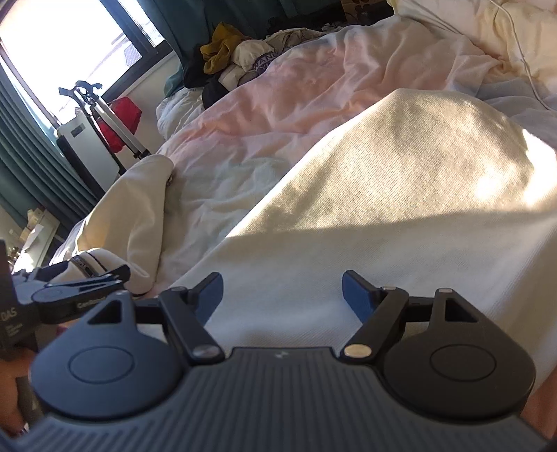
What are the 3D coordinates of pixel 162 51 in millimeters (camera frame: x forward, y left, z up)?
(1194, 720, 985)

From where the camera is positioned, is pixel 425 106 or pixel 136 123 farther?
pixel 136 123

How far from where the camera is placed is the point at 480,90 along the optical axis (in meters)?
0.208

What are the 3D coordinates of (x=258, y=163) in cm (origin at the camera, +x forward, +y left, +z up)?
(32.1, 3.2, 6.6)

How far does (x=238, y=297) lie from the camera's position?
0.194 metres

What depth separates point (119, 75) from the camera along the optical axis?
1222mm

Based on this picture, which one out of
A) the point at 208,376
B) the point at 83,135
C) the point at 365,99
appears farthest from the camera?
the point at 83,135

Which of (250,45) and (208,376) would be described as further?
(250,45)

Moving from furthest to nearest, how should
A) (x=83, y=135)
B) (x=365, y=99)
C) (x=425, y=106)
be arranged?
(x=83, y=135), (x=365, y=99), (x=425, y=106)

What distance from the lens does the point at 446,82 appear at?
0.766 feet

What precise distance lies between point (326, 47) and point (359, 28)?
0.251 feet

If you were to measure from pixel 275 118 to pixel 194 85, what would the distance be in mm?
871

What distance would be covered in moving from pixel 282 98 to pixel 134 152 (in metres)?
1.129

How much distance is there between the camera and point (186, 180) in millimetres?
370

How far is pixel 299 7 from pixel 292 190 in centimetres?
150.0

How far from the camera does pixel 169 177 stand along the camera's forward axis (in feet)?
1.271

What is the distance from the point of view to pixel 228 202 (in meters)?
0.296

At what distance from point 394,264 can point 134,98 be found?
1.602m

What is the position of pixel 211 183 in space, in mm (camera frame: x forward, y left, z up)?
(341, 97, 44)

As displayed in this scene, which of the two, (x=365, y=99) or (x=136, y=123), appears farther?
(x=136, y=123)

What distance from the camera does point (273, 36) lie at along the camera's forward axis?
86.6 centimetres

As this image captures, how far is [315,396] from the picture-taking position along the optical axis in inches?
1.67

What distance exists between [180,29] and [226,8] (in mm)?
281
